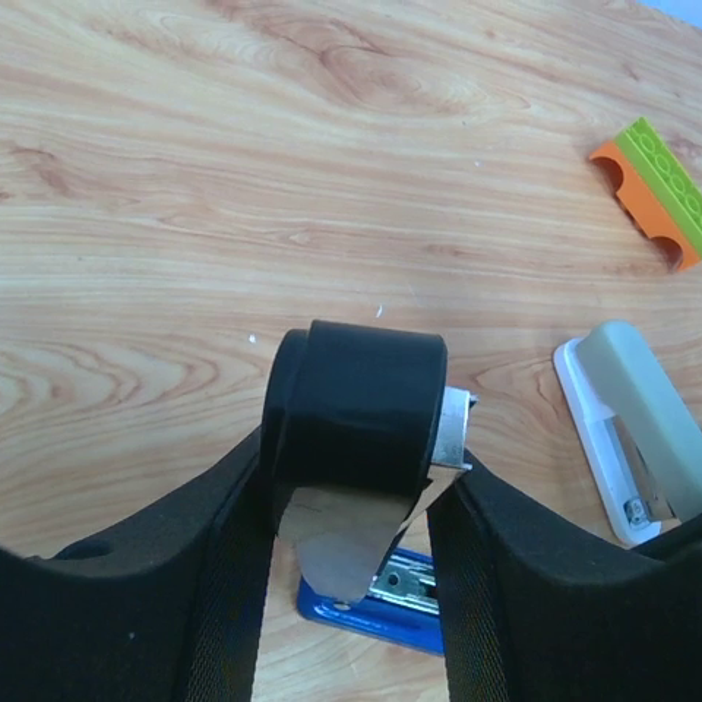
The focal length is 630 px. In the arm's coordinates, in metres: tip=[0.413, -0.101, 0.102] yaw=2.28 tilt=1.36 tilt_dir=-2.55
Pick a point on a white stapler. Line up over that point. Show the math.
White stapler: pixel (636, 424)
Where the gripper would land: (232, 510)
Error right in the image ≈ 0.175 m
Error up in the image ≈ 0.052 m
Image right, in the arm's axes = (cos(yaw), sin(yaw)) = (cos(2.28), sin(2.28)) = (-0.651, 0.759)
Image up, in the arm's axes = (-sin(yaw), cos(yaw)) = (-0.759, -0.651)
Move = error right · image right + error up · image up = 0.175 · (-0.651, 0.759) + 0.052 · (-0.759, -0.651) = (-0.153, 0.099) m
Goal = tip + move = (0.413, -0.101) + (-0.153, 0.099) = (0.260, -0.002) m
Distance to move = √((-0.153)² + 0.099²) = 0.182 m
Already lined up (within 0.02 m)? 0.182 ≥ 0.02, so no
